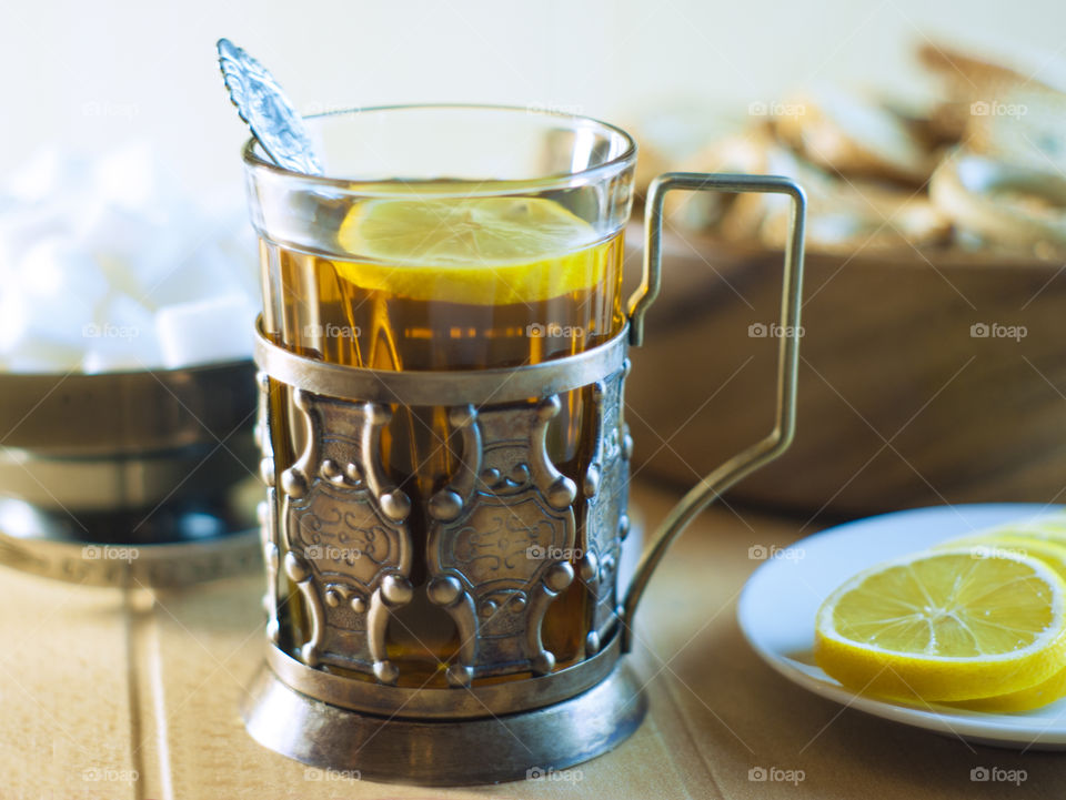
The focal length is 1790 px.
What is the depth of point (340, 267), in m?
0.328
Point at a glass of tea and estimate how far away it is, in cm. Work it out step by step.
Position in the image: (455, 416)
Endpoints: (439, 777), (478, 111)
Span in the image = √((478 − 439)² + (777 − 111)²) = 667 px
Real span ≈ 12.6 cm
Distance = focal length × real span / span in the image = 1790 × 12.6 / 667 = 33.8 cm
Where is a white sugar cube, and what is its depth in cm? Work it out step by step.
Position in the image: (205, 331)
Endpoints: (159, 340), (253, 321)
Span in the image = √((253 − 159)² + (340 − 321)²) = 96 px
Real span ≈ 2.2 cm
Distance = focal length × real span / span in the image = 1790 × 2.2 / 96 = 41.0 cm
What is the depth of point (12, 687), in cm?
37.9
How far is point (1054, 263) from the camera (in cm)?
42.4
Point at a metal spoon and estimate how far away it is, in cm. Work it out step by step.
Position in the image: (267, 111)
Endpoints: (219, 39), (311, 174)
Span in the image = √((311 − 219)² + (174 − 39)²) = 163 px
Real span ≈ 3.1 cm
Distance = focal length × real span / span in the image = 1790 × 3.1 / 163 = 34.0 cm
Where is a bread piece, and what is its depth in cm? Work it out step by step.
Position in the image: (853, 137)
Endpoints: (783, 105), (933, 165)
Span in the image = √((933 − 783)² + (165 − 105)²) = 162 px
Real span ≈ 4.5 cm
Distance = focal length × real span / span in the image = 1790 × 4.5 / 162 = 49.7 cm
